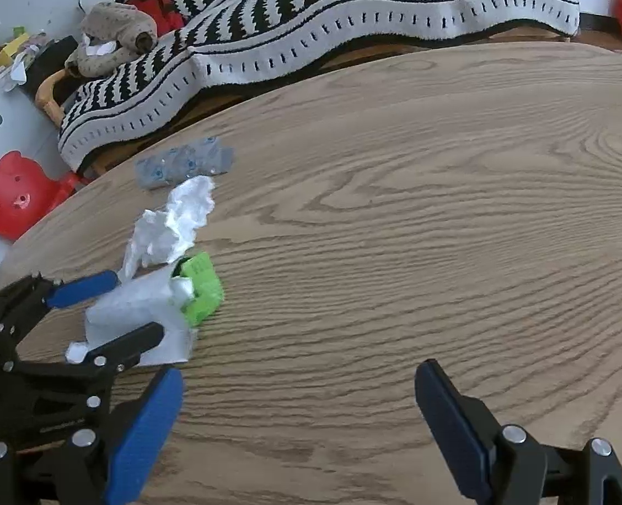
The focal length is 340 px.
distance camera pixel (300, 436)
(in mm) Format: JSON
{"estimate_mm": 146}

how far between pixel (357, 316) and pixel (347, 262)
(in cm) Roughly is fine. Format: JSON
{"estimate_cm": 4}

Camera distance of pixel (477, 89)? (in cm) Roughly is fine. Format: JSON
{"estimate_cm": 25}

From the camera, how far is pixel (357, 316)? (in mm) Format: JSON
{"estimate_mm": 173}

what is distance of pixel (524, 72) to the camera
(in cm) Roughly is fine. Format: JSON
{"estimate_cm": 25}

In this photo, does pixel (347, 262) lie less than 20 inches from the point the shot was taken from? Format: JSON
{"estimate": true}

